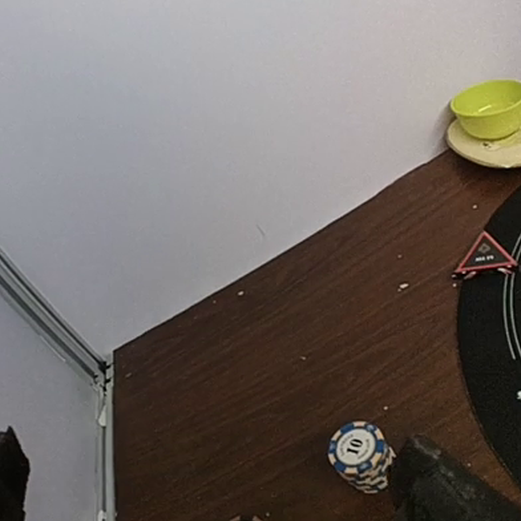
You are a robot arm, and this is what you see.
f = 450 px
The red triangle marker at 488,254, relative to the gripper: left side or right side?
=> Right.
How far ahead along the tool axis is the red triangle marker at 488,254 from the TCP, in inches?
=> 10.8 inches.
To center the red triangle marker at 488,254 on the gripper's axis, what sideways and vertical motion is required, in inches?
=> Right: 10.8 inches, down: 3.4 inches.
